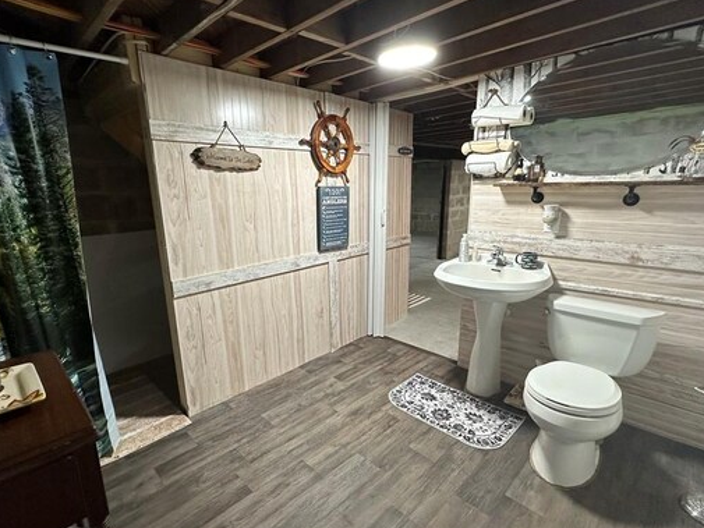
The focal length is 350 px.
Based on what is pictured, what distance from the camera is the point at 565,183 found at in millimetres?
2136

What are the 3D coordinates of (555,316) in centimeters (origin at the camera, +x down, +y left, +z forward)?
(31, -114, 205)

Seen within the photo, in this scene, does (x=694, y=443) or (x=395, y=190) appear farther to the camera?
(x=395, y=190)

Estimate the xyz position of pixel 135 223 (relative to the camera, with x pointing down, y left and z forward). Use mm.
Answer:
(-322, 1757, 2700)

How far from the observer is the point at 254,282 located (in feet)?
7.73

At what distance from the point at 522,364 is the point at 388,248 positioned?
1.48 m

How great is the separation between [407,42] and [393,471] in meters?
2.18

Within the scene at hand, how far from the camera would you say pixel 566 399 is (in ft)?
5.30

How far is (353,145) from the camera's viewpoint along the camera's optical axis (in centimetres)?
285

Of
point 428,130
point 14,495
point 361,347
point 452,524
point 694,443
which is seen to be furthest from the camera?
point 428,130

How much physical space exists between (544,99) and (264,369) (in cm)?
256

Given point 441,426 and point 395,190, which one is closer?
point 441,426

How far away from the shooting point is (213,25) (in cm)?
179

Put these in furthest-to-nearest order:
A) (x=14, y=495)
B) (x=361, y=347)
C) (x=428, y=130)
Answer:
(x=428, y=130)
(x=361, y=347)
(x=14, y=495)

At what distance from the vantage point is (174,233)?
1936mm

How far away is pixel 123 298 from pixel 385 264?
2.27 metres

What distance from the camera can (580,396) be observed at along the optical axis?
64.9 inches

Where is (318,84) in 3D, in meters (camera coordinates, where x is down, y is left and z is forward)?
(-1.27, 0.25, 2.51)

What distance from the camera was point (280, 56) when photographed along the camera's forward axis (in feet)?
6.88

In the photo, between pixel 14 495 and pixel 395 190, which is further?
pixel 395 190

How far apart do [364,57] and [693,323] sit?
2.23m

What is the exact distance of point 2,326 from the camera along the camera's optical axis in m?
1.45

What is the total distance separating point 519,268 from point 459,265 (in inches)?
13.8
